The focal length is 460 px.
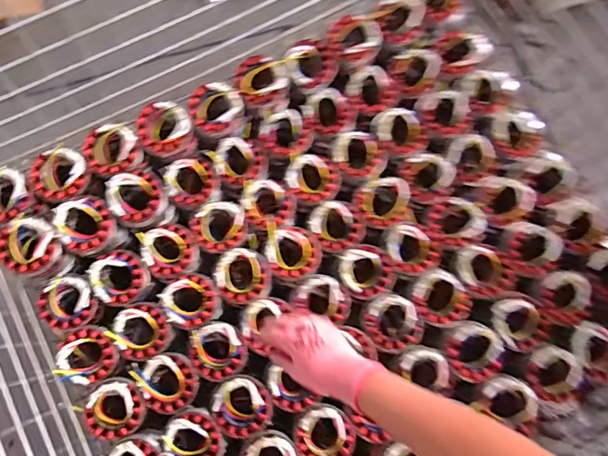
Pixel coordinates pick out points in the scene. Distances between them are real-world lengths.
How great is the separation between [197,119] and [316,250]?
0.299 m

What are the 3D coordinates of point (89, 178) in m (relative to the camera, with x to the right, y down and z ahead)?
(-0.340, -0.078, 0.683)

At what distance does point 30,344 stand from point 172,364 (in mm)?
203

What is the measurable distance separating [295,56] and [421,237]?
36.2cm

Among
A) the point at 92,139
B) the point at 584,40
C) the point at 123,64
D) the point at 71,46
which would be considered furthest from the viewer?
the point at 584,40

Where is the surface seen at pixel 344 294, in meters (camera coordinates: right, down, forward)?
(0.060, 0.105, 0.744)

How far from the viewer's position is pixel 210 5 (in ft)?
2.005

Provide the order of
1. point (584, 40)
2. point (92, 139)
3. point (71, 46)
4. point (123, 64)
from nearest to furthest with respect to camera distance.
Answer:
point (71, 46) < point (123, 64) < point (92, 139) < point (584, 40)

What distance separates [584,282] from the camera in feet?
2.631

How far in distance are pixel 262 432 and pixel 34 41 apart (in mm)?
598

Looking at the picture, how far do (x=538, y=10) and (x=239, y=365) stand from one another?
0.753 meters

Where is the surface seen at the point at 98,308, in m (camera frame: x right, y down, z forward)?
(-0.328, 0.127, 0.689)

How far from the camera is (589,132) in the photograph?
0.846 m

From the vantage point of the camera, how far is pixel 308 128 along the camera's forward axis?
80.0 centimetres

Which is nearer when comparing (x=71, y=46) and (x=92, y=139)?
(x=71, y=46)

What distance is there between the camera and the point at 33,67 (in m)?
0.508

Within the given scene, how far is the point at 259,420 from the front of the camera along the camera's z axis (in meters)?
0.681

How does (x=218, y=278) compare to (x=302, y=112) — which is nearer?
(x=218, y=278)

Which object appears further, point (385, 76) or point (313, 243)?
point (385, 76)

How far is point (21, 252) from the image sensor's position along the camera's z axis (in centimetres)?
64.9

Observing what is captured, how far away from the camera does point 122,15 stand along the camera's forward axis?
0.532m

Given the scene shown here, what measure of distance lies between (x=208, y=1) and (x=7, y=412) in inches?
22.23

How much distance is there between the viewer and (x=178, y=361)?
2.227 ft
